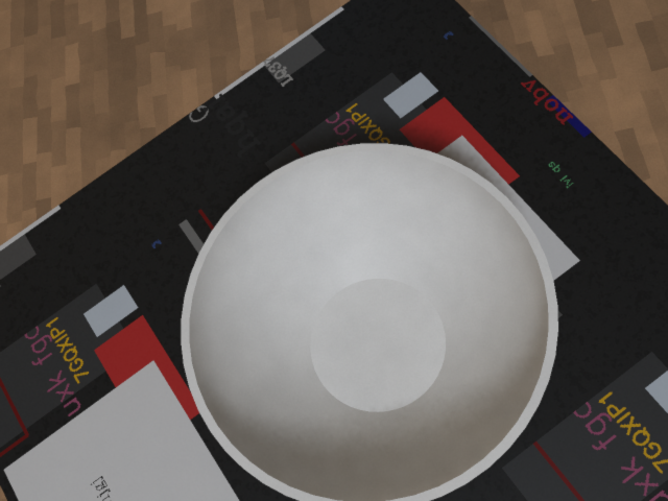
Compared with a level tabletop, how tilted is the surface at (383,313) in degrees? approximately 0 degrees
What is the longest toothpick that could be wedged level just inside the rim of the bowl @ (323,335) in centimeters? approximately 17 cm
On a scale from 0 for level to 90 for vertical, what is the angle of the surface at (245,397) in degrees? approximately 53 degrees
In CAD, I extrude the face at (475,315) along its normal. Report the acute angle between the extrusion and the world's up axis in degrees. approximately 43 degrees
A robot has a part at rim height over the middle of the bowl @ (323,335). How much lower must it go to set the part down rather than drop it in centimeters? approximately 7 cm
